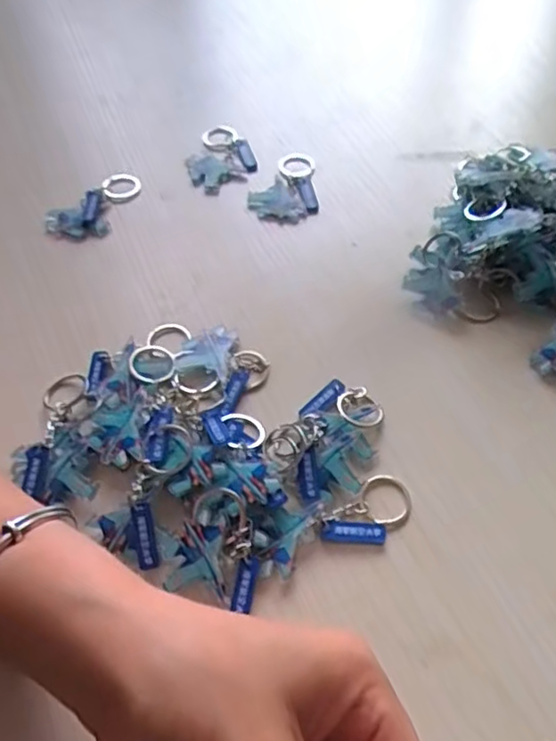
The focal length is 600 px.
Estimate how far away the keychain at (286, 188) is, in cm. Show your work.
Opposite edges: (247, 199), (318, 199)
Physical size ≈ 5.0 cm
Size in pixels = 318 - 247 = 71 px
Depth = focal length × physical size / size in pixels = 600 × 5.0 / 71 = 42.3 cm
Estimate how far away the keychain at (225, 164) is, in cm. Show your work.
Opposite edges: (189, 175), (248, 141)
Physical size ≈ 5.0 cm
Size in pixels = √((248 - 189)² + (175 - 141)²) = 68 px
Depth = focal length × physical size / size in pixels = 600 × 5.0 / 68 = 44.1 cm
